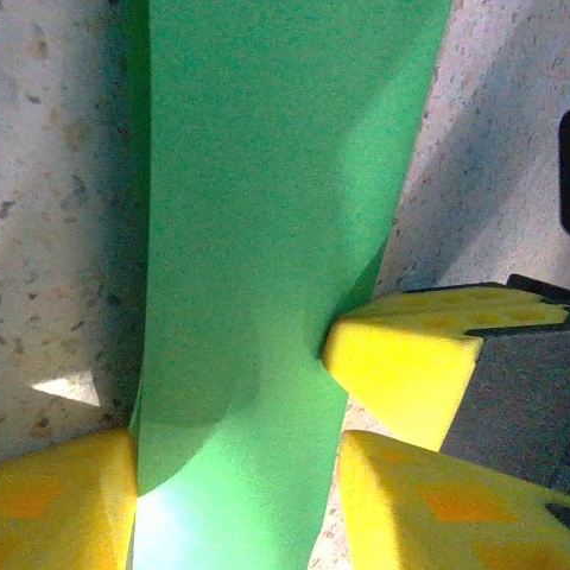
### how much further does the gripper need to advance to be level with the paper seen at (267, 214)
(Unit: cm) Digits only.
3.1

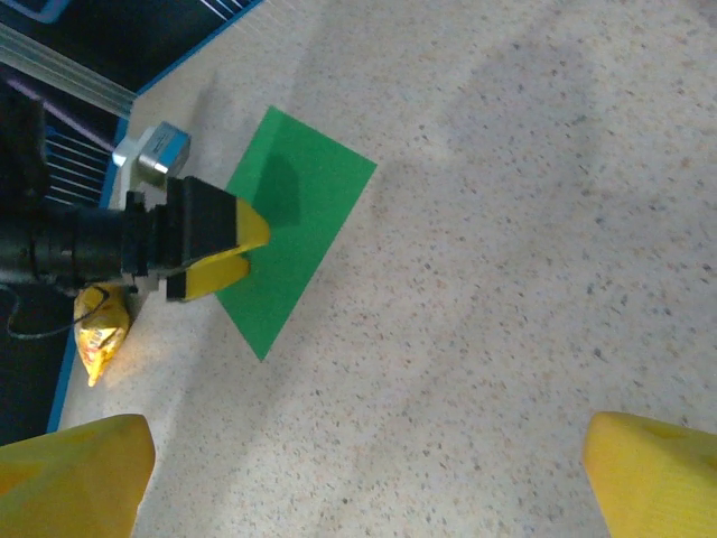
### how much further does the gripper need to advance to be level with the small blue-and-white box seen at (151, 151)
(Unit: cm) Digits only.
27.0

